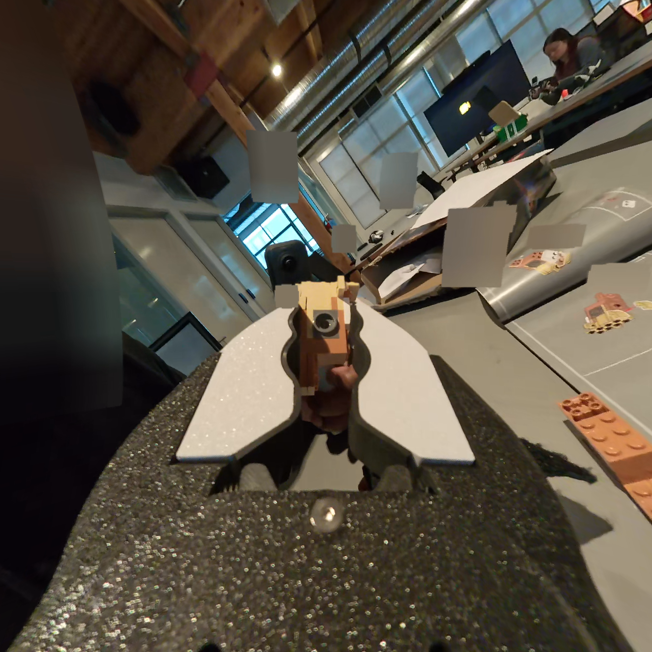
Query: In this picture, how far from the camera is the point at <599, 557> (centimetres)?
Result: About 10.4 centimetres
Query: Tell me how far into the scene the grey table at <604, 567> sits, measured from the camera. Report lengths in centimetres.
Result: About 10.1 centimetres
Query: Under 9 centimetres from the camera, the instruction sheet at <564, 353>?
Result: No
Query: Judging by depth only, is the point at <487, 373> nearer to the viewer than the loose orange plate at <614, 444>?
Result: No
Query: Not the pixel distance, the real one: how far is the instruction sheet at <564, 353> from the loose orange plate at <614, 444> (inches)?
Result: About 3.3 inches
